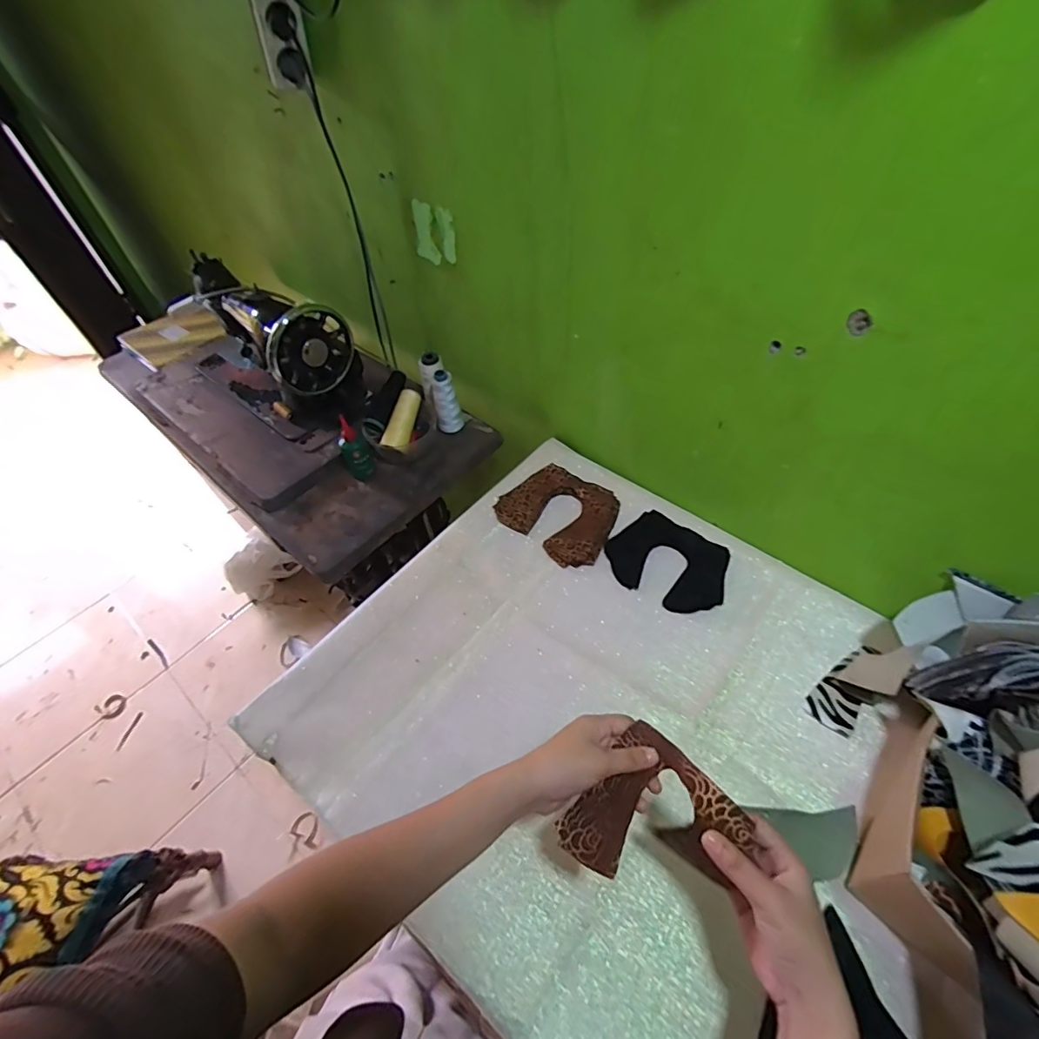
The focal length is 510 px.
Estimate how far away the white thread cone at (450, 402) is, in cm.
86.7
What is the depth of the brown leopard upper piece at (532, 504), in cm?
76.0
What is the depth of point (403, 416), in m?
0.83
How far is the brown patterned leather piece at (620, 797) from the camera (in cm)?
39.8
